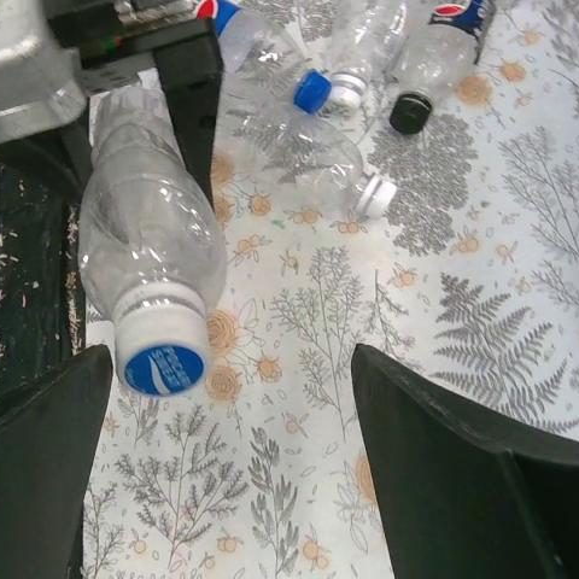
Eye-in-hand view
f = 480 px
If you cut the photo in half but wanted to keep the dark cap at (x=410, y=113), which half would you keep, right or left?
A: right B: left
A
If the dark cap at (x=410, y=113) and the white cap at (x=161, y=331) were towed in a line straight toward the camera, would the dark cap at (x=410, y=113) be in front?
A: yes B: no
B
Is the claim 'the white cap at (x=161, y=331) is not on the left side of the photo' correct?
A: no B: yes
A
